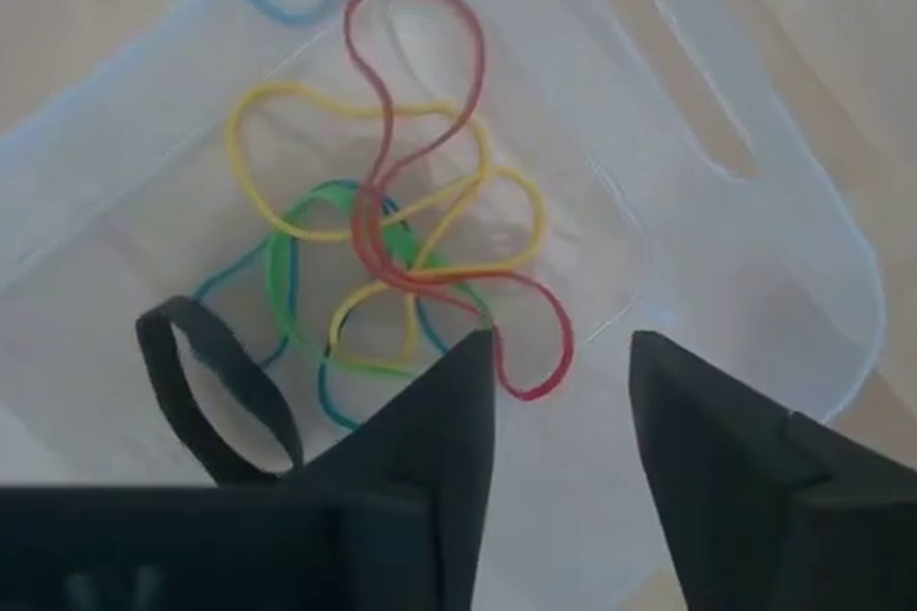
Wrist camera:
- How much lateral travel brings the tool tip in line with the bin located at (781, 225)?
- right 85 mm
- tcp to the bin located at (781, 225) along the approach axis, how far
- 100 mm
